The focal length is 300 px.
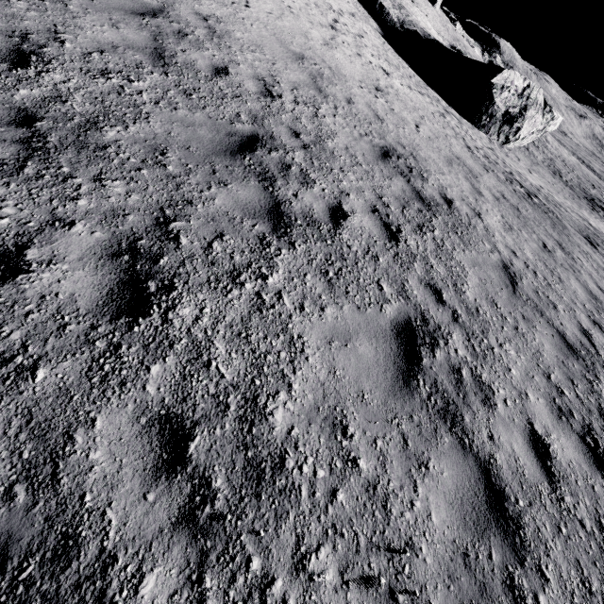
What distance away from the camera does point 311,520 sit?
2271 mm

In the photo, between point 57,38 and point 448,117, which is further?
point 448,117

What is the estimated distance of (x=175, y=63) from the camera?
18.2ft

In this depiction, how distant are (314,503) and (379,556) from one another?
62 centimetres

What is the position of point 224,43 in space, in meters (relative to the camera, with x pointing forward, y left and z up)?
(6.84, 1.76, 5.85)

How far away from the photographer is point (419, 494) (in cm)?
272

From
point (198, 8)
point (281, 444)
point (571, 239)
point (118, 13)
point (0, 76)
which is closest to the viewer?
point (281, 444)

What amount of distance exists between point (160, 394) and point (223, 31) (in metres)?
8.67

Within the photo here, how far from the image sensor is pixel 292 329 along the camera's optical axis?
126 inches

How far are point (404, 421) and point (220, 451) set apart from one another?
73.6 inches

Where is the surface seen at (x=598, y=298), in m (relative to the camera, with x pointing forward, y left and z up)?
(8.18, -8.04, 0.09)

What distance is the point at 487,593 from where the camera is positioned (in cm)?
244

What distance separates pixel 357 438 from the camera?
9.18 feet

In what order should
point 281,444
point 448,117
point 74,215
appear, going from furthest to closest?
point 448,117 → point 74,215 → point 281,444

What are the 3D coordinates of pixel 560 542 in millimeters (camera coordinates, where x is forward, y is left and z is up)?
(2973, -2541, -2364)

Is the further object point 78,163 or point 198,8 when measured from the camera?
point 198,8

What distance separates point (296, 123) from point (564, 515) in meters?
7.34

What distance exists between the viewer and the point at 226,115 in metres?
5.34

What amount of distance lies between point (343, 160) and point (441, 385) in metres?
4.73

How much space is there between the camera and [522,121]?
30422 millimetres

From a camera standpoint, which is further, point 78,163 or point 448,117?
point 448,117

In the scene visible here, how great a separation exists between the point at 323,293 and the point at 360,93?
8.95m

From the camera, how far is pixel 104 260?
2840mm
